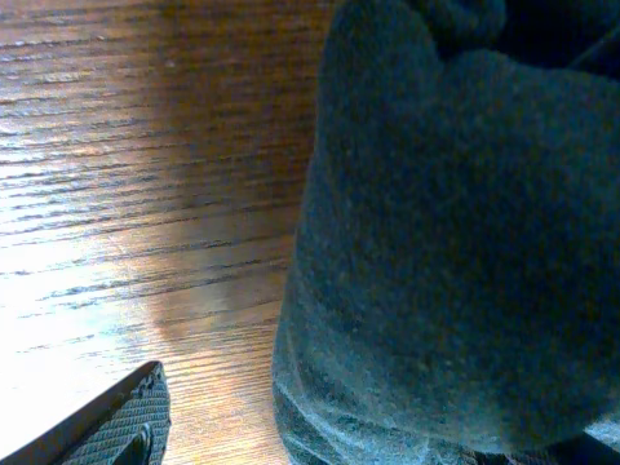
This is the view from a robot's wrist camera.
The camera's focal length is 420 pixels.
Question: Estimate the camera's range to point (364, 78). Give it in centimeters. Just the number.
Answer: 6.2

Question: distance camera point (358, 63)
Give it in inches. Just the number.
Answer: 2.5

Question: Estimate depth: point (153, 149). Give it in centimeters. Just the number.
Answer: 7.2

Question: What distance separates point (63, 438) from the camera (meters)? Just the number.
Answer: 0.062

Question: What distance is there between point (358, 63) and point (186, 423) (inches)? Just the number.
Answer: 4.3

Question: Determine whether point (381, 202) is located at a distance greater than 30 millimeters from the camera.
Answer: yes

